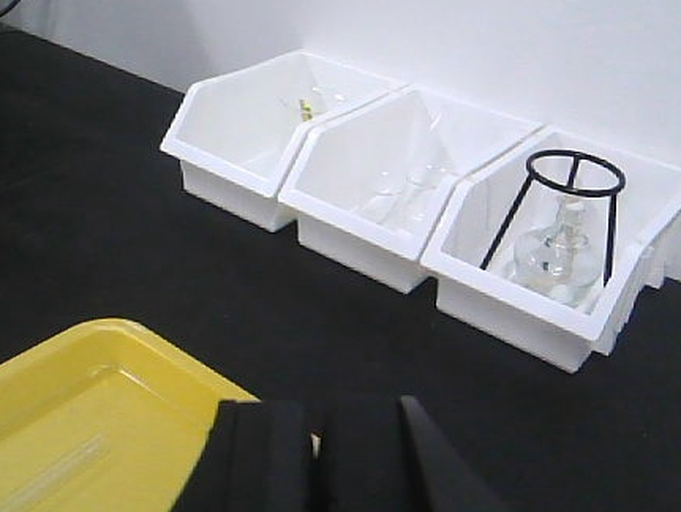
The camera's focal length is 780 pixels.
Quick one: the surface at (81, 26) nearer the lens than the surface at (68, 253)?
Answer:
no
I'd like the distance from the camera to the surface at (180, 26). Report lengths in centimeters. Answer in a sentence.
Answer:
The depth at the surface at (180, 26) is 106.0 centimeters.
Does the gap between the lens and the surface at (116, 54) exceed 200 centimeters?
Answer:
no
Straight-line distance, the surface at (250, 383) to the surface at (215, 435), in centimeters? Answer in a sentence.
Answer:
Measured in 3D, the distance from the surface at (250, 383) to the surface at (215, 435) is 50.2 centimeters.
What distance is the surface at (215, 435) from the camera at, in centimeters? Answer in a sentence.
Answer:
In this image, the depth of the surface at (215, 435) is roughly 10.9 centimeters.
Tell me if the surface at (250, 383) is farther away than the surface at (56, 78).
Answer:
no
